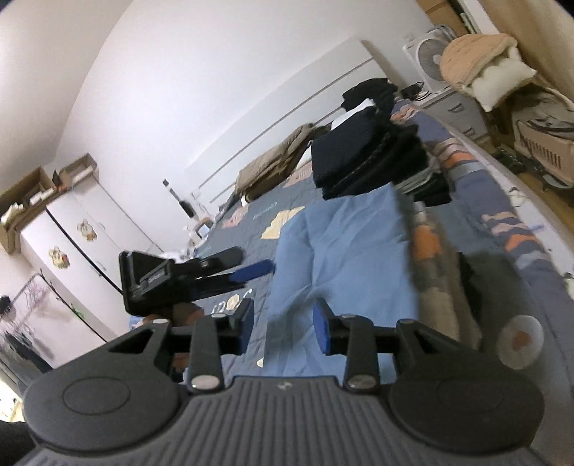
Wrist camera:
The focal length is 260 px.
Prompt: What depth does the camera see the point at <139, 47> at? (in m)
Response: That's 1.48 meters.

Prompt: If I drew a straight line from the point at <353, 143> to the point at <141, 144>, how long would it be? (in m)
Response: My estimate is 2.20 meters.

Prompt: Please tell me the depth of the point at <92, 126> as seen from the camera. (in m)
Response: It's roughly 1.99 meters from the lens.

Prompt: Determine whether the point at <353, 143> is positioned farther from the camera than the point at <141, 144>.
Response: No.

Prompt: Which lies at the greater depth: the point at <138, 104> or the point at <300, 196>?
Response: The point at <138, 104> is the farther one.

Prompt: The point at <302, 83> is how far from the camera? (in m)
Response: 1.48 meters from the camera.

